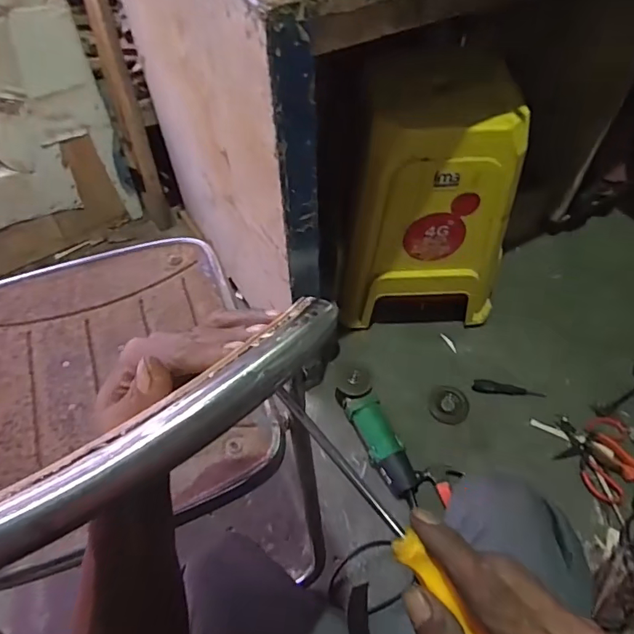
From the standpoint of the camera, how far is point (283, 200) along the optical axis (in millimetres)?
623

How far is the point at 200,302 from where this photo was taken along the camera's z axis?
0.643 meters

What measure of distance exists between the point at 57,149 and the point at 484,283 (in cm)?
109.1

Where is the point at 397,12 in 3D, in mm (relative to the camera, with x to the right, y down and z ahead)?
(91, -343, 550)

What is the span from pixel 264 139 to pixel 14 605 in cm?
80.3

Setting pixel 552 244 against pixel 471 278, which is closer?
pixel 471 278

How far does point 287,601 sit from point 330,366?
0.524 m

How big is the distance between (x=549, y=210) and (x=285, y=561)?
3.252 ft

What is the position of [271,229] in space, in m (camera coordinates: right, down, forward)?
(-0.066, -0.127, 0.706)

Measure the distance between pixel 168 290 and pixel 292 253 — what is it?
0.179 metres

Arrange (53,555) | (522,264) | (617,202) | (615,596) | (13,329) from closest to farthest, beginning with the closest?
(53,555)
(13,329)
(615,596)
(522,264)
(617,202)

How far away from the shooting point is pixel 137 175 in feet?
4.421

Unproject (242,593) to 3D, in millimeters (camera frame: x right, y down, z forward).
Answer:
(-92, 345, 607)

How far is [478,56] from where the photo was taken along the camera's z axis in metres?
0.835

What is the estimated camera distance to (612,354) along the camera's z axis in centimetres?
108.6

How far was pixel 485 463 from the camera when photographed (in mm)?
935

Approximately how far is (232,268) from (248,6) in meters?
0.656

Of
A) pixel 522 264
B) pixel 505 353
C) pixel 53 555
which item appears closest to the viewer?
pixel 53 555

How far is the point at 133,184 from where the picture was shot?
139.6 centimetres

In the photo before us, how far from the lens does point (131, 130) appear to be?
4.060ft

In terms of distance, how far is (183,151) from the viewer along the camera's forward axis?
1031 millimetres

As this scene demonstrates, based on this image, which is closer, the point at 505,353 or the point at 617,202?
the point at 505,353
